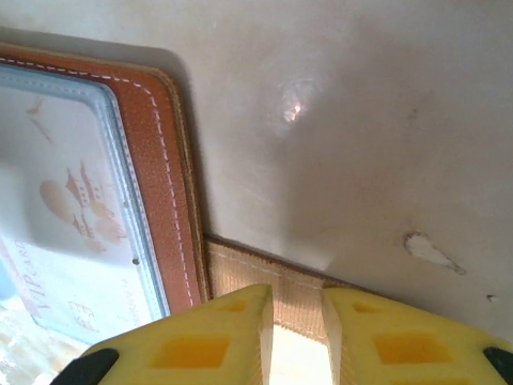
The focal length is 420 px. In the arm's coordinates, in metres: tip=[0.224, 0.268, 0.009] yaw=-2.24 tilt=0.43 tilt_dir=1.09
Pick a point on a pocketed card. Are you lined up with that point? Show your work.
Pocketed card: at (46, 174)
Going straight down, the gripper lands at: (304, 300)
Offset right in the image ~ -0.065 m
Offset up in the image ~ 0.020 m
Image right, in the arm's axes = (cos(yaw), sin(yaw)) = (cos(-2.24), sin(-2.24)) = (-0.620, -0.784)
Image up, in the arm's axes = (-sin(yaw), cos(yaw)) = (0.784, -0.620)
Move = offset right * image right + offset up * image up = -0.065 * (-0.620, -0.784) + 0.020 * (0.784, -0.620) = (0.056, 0.039) m
Target = tip + move = (0.224, 0.268) + (0.056, 0.039) = (0.280, 0.307) m
Length of the move = sqrt(0.056**2 + 0.039**2) = 0.068 m
Lined up (within 0.02 m)? 0.068 >= 0.02, so no
